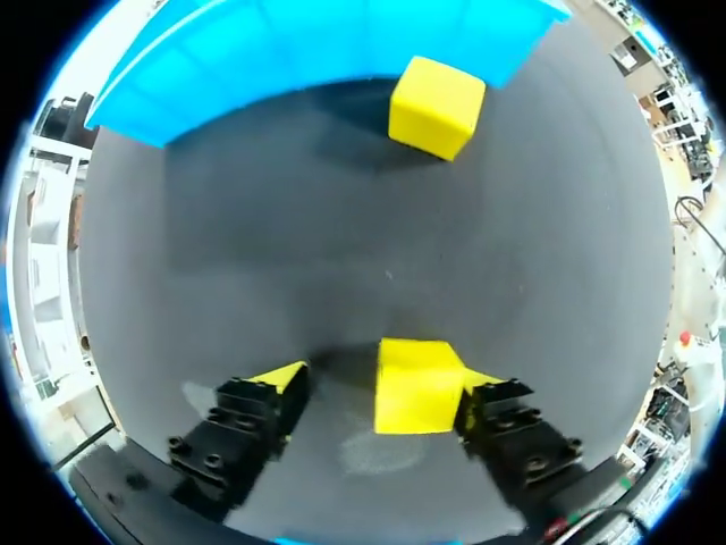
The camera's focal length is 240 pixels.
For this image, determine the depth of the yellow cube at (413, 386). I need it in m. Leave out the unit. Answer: 0.074
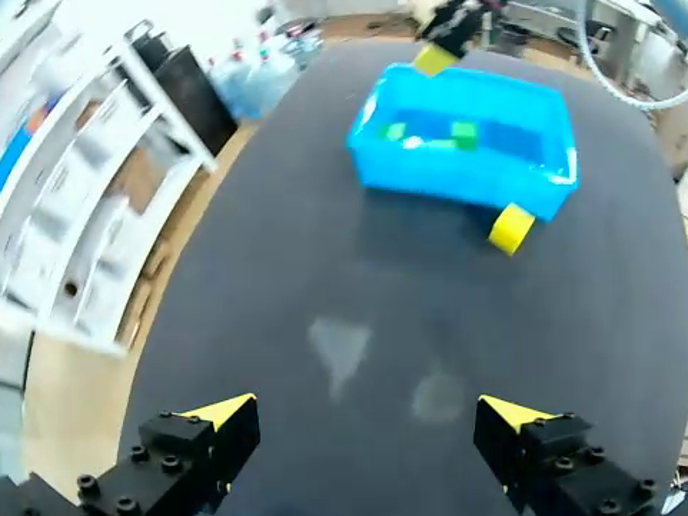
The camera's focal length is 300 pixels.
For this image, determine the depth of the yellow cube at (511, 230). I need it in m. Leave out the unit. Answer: 0.248
